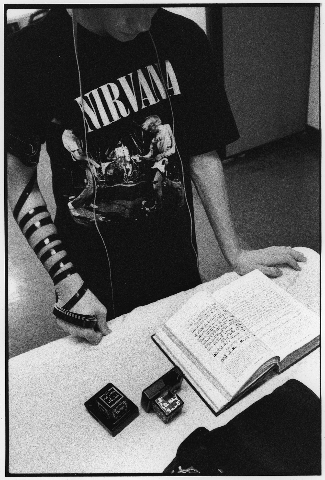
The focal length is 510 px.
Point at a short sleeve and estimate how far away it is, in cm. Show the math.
Location: (21, 108)
Edges: (12, 34), (28, 166)
Size in the image = √((28 - 12)² + (166 - 34)²) = 133 px
Real size ≈ 22.4 cm
Depth = focal length × real size / size in the image = 510 × 22.4 / 133 = 85.9 cm
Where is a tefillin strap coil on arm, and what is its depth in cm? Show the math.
Location: (49, 253)
Edges: (24, 188), (83, 327)
Size in the image = √((83 - 24)² + (327 - 188)²) = 151 px
Real size ≈ 27.4 cm
Depth = focal length × real size / size in the image = 510 × 27.4 / 151 = 92.5 cm
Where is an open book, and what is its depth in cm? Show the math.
Location: (237, 337)
Edges: (171, 359), (310, 311)
Size in the image = √((310 - 171)² + (359 - 311)²) = 147 px
Real size ≈ 25.5 cm
Depth = focal length × real size / size in the image = 510 × 25.5 / 147 = 88.5 cm
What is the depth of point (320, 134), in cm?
93.4
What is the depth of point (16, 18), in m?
0.865
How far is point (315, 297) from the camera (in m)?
0.964
